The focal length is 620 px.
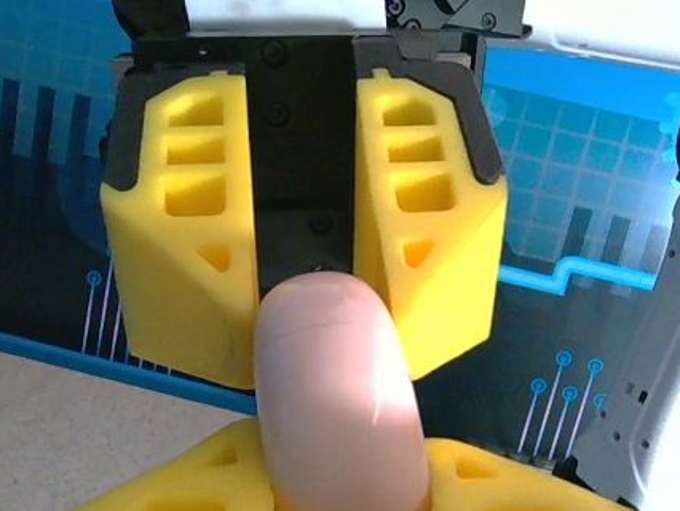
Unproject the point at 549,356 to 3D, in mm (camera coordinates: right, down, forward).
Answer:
(237, 114, 700)

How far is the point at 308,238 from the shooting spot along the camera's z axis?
0.557 feet

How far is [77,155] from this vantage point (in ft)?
2.358

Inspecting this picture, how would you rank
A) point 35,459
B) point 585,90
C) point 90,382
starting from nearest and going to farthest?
point 35,459 → point 585,90 → point 90,382

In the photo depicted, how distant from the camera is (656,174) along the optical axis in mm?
652

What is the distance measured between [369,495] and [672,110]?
27.00 inches

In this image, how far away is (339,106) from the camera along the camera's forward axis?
155 mm

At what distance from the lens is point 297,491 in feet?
0.230

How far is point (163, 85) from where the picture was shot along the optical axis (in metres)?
0.127

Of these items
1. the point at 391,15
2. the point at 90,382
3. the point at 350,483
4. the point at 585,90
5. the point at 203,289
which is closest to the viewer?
the point at 350,483

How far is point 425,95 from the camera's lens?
0.128 metres

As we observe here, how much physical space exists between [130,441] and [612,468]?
0.427 m

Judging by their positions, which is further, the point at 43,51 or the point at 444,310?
the point at 43,51

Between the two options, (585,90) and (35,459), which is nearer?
(35,459)

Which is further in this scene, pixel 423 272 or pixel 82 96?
pixel 82 96

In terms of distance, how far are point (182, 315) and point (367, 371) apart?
39 mm

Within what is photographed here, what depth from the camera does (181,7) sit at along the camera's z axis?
0.664 feet

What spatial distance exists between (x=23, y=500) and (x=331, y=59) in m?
0.479

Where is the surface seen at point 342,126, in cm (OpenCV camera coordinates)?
(0.1, -3.3, 15.8)

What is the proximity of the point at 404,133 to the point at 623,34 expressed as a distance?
20.0 centimetres

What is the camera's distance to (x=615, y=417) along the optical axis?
0.382 metres

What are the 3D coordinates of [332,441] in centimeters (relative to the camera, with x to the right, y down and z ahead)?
(-0.1, 2.1, 7.0)

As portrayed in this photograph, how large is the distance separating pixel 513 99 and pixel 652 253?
22.6 centimetres
